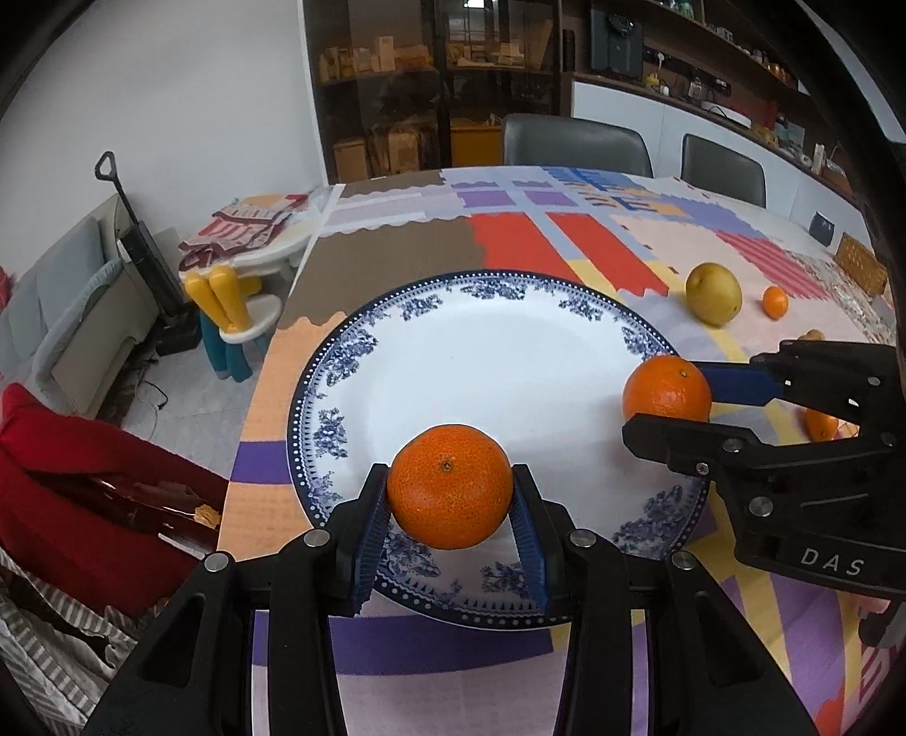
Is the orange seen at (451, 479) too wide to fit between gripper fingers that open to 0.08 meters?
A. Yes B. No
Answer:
B
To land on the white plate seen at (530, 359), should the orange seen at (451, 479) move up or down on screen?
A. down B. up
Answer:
B
